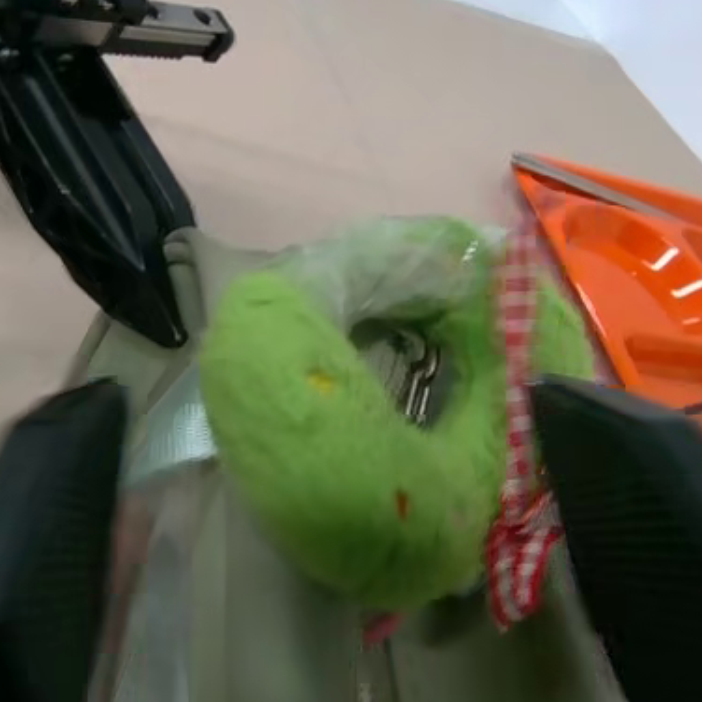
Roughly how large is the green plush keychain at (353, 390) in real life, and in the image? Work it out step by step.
Real span ≈ 5.0 cm
Edges: (340, 237), (372, 608)
Apparent span = √((372 - 340)² + (608 - 237)²) = 372 px
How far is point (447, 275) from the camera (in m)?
0.109
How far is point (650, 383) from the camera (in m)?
0.422
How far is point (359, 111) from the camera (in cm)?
51.8
